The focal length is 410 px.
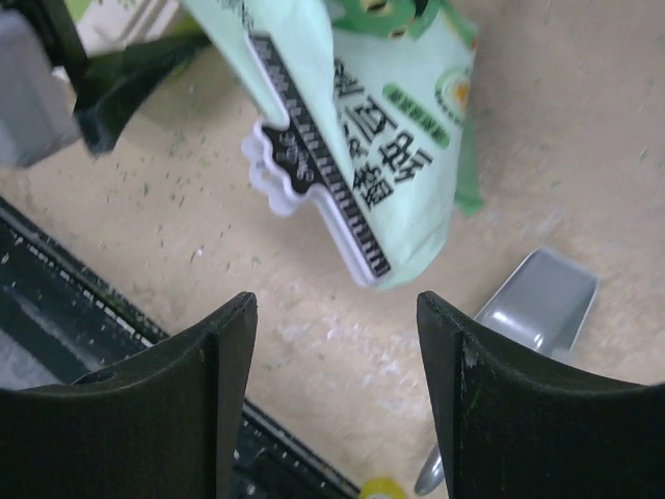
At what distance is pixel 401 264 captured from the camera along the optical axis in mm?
227

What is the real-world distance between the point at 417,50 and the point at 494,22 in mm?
135

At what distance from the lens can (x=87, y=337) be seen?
0.46m

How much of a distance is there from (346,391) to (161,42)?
32.5cm

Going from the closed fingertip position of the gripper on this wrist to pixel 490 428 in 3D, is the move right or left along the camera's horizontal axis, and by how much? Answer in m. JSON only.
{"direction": "right", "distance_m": 0.030}

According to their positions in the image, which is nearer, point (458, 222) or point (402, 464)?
point (458, 222)

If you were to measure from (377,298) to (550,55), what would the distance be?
0.831 feet

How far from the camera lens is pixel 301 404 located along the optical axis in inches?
16.20

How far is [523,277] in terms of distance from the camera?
0.33m

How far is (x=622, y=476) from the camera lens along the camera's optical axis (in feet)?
0.15

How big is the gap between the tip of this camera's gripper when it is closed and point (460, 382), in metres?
0.06

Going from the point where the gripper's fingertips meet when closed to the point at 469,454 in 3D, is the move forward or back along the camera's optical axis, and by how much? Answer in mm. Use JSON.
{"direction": "back", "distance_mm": 59}

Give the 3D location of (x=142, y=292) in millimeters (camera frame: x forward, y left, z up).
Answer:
(445, 216, -41)

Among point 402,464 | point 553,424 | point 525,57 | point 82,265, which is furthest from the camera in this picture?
point 82,265

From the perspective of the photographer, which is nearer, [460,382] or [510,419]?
[510,419]

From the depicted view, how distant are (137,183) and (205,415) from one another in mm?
407

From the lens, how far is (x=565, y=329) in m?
0.33

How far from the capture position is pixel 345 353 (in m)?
0.40

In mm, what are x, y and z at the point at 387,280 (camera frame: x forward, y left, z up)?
(219, -25, -13)

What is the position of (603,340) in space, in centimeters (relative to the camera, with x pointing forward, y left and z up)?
(34.1, -22.3, -7.2)

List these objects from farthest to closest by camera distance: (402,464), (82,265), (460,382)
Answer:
1. (82,265)
2. (402,464)
3. (460,382)

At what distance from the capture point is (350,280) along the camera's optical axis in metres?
0.39

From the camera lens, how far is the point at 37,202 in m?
0.47

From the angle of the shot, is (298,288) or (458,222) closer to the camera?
(458,222)

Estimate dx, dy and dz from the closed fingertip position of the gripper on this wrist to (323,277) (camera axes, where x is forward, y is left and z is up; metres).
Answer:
(0.245, 0.014, -0.005)

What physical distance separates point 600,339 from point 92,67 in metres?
0.41

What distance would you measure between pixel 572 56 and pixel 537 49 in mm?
28
